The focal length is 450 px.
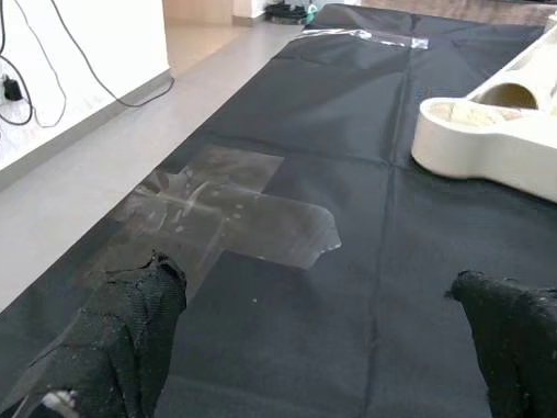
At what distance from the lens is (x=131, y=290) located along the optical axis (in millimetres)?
80

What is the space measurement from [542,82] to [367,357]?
0.329m

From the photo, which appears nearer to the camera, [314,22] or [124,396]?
[124,396]

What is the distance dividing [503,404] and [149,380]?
0.210 ft

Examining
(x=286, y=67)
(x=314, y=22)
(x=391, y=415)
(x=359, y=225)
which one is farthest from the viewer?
(x=314, y=22)

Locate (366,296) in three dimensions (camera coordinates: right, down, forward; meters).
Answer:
(0.047, 0.046, 0.234)

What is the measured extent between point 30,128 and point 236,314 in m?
1.386

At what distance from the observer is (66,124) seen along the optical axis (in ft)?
4.935

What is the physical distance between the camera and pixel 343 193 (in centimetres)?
31.7

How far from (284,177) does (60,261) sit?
15.7 centimetres

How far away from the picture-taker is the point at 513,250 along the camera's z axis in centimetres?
27.0

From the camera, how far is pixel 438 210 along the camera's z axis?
11.90 inches

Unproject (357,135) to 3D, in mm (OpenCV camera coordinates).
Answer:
(70, -63, 394)

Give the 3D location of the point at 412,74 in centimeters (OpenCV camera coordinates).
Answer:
(16.1, -15.9, 54.1)

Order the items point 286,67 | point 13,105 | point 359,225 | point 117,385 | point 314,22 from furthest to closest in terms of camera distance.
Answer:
point 13,105 > point 314,22 > point 286,67 > point 359,225 > point 117,385

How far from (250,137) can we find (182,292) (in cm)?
28.9

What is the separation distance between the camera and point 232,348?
0.668ft

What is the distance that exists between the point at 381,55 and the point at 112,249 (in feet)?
1.508

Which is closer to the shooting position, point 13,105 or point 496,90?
point 496,90

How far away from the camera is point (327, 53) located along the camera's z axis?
58.2 centimetres

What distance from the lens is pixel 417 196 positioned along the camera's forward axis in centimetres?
31.4

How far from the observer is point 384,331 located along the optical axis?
8.47 inches

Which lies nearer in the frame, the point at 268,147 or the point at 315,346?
the point at 315,346
